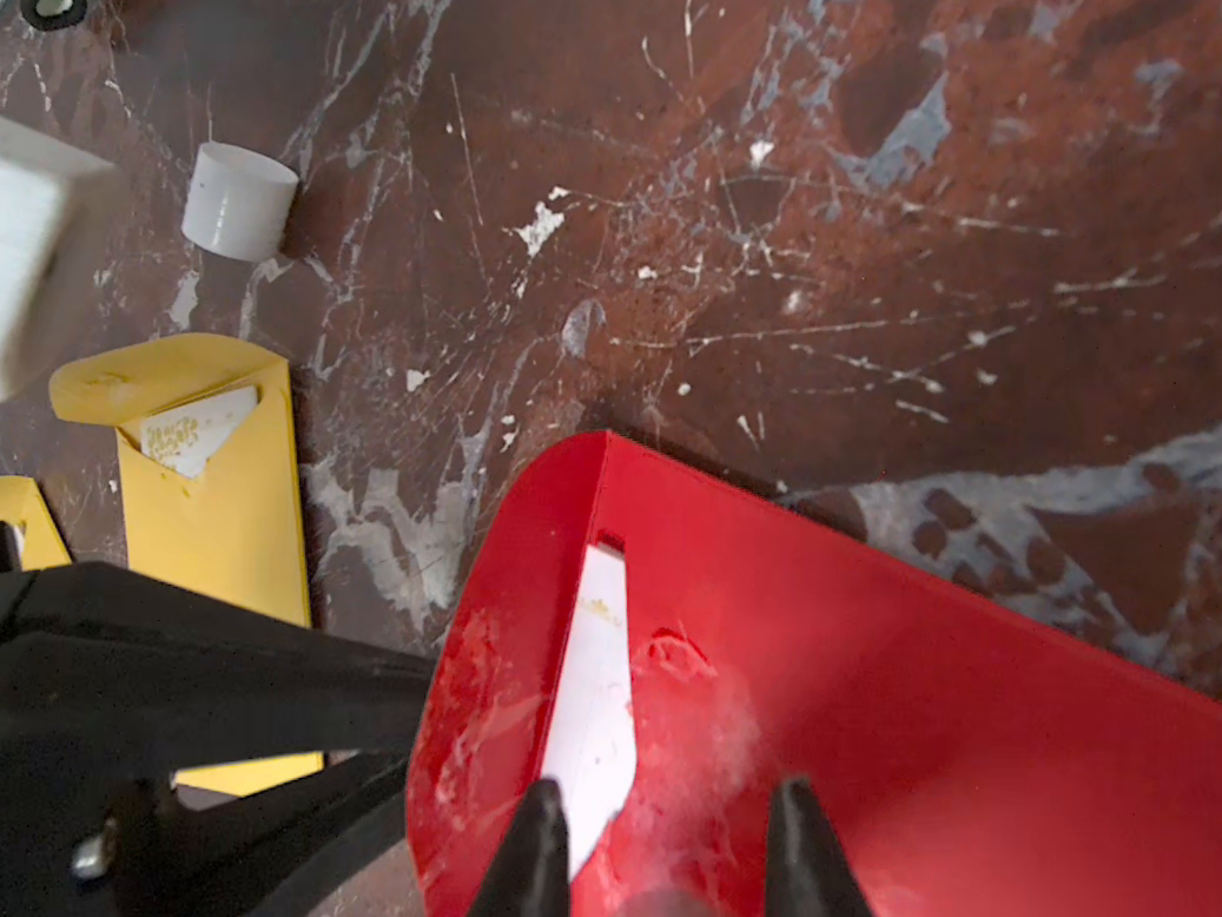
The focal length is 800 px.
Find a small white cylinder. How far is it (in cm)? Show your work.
Location: (244, 189)
Edges: (222, 256), (252, 152)
Size in pixels = √((252 − 222)² + (256 − 152)²) = 108 px
Actual size ≈ 2.7 cm
Depth = focal length × actual size ÷ size in pixels = 800 × 2.7 ÷ 108 = 20.0 cm
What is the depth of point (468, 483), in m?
0.178
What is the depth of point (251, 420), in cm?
22.5
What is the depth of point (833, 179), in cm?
13.0
